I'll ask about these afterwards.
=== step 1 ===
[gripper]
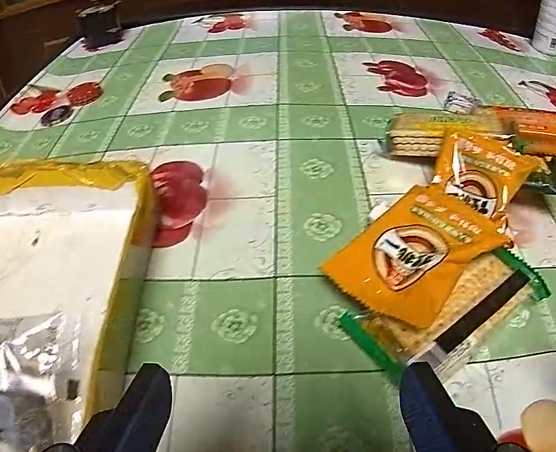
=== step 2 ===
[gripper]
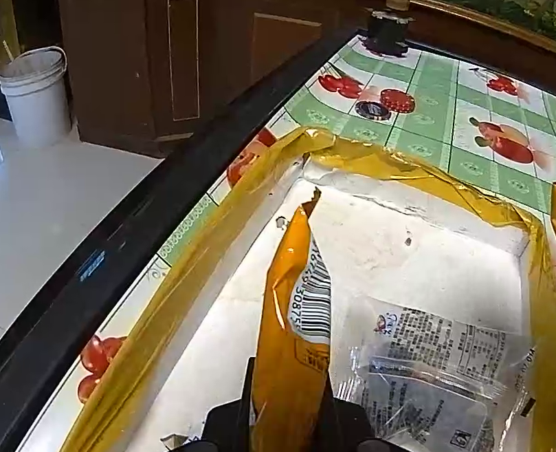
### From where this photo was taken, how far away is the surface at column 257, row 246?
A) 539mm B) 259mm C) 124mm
B

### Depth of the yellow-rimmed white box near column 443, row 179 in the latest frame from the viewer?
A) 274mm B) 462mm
A

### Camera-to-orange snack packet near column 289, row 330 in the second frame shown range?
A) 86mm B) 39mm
A

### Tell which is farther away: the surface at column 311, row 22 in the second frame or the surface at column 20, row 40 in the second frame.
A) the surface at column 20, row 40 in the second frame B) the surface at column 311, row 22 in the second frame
A

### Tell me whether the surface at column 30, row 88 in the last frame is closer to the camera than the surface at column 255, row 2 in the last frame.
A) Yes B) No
B

